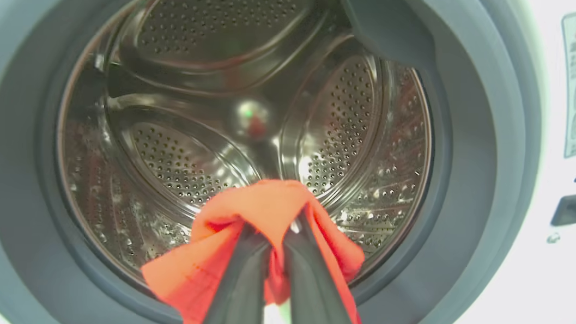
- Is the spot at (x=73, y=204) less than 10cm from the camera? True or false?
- false
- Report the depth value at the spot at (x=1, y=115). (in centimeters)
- 11.4cm
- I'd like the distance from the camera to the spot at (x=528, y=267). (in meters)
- 0.181m
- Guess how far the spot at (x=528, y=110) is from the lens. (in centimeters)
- 12.9cm
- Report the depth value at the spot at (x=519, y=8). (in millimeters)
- 109mm
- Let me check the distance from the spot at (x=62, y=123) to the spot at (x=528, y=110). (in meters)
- 0.283m
